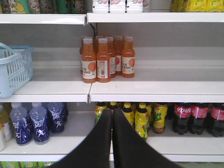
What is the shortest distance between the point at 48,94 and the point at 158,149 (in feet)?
1.819

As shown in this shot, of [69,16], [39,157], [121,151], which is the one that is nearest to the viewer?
[121,151]

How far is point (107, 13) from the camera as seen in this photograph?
57.0 centimetres

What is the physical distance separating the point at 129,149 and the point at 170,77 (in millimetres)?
844

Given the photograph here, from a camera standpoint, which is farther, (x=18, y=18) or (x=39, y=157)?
(x=39, y=157)

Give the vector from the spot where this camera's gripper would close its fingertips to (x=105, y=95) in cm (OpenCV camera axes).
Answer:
(-2.3, 3.5, 56.6)

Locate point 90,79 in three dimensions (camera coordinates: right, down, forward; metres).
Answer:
(-0.094, 0.003, 0.782)

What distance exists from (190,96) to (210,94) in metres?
0.077

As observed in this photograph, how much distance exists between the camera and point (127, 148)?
7.2 centimetres

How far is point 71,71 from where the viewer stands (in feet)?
3.101

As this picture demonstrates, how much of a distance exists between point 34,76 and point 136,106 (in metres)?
0.528

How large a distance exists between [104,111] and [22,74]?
0.723 m

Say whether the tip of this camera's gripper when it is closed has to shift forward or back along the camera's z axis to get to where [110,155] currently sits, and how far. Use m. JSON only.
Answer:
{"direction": "back", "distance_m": 0.017}

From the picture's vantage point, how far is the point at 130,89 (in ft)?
2.371

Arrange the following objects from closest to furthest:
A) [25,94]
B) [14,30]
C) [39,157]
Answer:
[25,94] < [39,157] < [14,30]

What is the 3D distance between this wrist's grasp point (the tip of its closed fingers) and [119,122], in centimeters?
2.6

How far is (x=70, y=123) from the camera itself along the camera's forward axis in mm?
1003

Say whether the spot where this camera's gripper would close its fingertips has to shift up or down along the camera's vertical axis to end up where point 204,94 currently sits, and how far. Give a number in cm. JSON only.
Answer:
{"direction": "down", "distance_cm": 3.1}

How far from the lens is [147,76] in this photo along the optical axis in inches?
34.47

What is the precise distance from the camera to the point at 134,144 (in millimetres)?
76

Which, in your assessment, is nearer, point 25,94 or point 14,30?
point 25,94

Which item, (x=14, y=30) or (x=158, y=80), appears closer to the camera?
(x=158, y=80)

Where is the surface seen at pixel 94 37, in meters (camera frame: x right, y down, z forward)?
(-0.088, -0.229, 0.942)

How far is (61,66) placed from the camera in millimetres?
1002

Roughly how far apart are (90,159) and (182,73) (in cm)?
95.0

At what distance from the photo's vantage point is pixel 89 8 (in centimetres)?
91.0

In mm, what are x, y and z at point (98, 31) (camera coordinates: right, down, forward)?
(-66, -262, 950)
